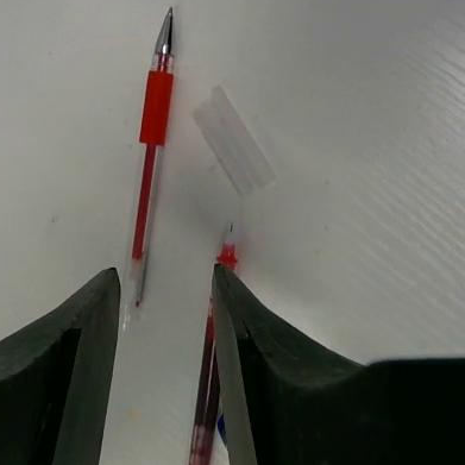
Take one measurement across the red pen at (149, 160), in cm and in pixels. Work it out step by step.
Physical span ≈ 13.3 cm
Opposite edges: (128, 319), (170, 8)
Span in pixels = sqrt((170 - 128)^2 + (319 - 8)^2) = 314 px
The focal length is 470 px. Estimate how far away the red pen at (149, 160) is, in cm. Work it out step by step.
Distance = focal length * physical span / span in pixels = 470 * 13.3 / 314 = 19.9 cm
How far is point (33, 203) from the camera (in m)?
0.224
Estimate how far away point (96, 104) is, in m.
0.205
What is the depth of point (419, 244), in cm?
16.7
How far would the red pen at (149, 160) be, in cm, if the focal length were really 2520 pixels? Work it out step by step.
Distance = focal length * physical span / span in pixels = 2520 * 13.3 / 314 = 106.7 cm
